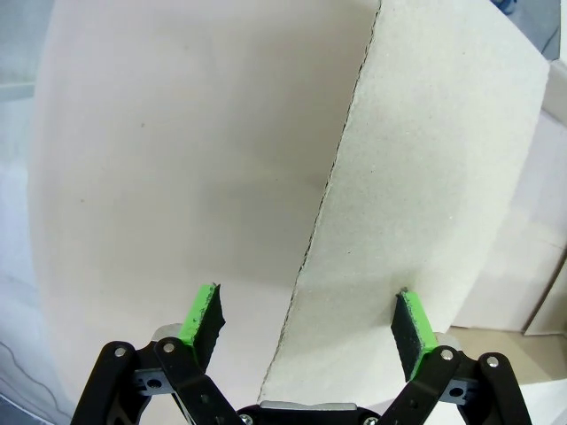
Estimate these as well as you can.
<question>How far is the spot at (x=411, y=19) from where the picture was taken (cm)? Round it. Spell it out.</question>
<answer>Ten centimetres</answer>
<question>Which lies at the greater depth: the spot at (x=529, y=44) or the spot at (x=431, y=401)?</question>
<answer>The spot at (x=529, y=44)</answer>
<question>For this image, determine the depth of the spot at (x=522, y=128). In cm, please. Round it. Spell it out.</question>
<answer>Thirteen centimetres</answer>
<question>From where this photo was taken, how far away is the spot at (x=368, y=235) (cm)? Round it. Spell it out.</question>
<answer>Thirteen centimetres</answer>
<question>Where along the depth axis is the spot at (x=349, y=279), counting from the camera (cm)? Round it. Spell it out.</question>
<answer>Thirteen centimetres</answer>
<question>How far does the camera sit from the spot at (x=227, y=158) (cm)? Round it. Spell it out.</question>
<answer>Twenty-five centimetres</answer>
